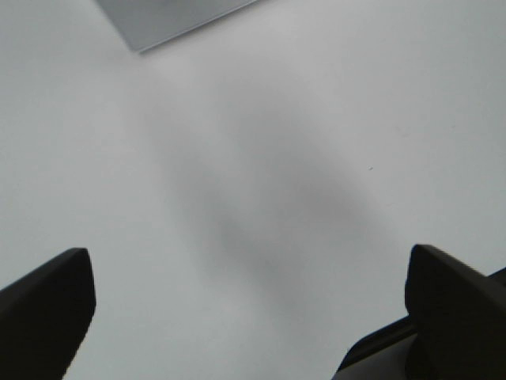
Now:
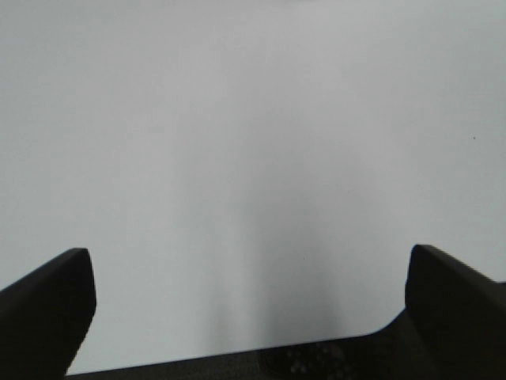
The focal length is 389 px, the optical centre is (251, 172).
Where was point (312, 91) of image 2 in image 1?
[211, 171]
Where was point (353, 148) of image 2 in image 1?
[266, 223]
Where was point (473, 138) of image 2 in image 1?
[376, 178]
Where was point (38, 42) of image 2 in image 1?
out of view
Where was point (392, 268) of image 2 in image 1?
[330, 337]
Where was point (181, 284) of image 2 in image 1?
out of view
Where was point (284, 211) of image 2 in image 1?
[218, 312]
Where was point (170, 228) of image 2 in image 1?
[113, 366]
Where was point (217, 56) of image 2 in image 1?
[101, 160]
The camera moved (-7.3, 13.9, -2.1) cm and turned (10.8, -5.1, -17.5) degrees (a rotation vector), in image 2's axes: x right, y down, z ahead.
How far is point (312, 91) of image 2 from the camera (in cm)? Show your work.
In image 1: (211, 171)
Lens distortion: small
Corrected for the turn = (211, 171) rotated by (-10.8, 5.1, 17.5) degrees = (236, 237)
Shift in y = 237 − 91 = 146 px
Pixels from centre = 237 − 172 = 65 px
Depth = (focal length × move down − pixels from centre × move ahead) / shift = (389 × 13.9 − 65 × (-2.1)) / 146 = (5407.1 − (-136.5)) / 146 = 5543.6 / 146 = 38.0 cm
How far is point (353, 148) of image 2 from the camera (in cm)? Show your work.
In image 1: (266, 223)
Lens distortion: small
Corrected for the turn = (266, 223) rotated by (-10.8, 5.1, 17.5) degrees = (273, 308)
Shift in y = 308 − 148 = 160 px
Pixels from centre = 308 − 172 = 136 px
Depth = (focal length × move down − pixels from centre × move ahead) / shift = (389 × 13.9 − 136 × (-2.1)) / 160 = (5407.1 − (-285.6)) / 160 = 5692.7 / 160 = 35.6 cm
